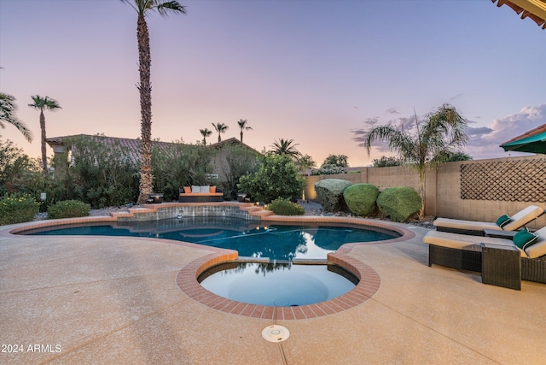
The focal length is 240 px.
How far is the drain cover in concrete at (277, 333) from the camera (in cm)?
234.6
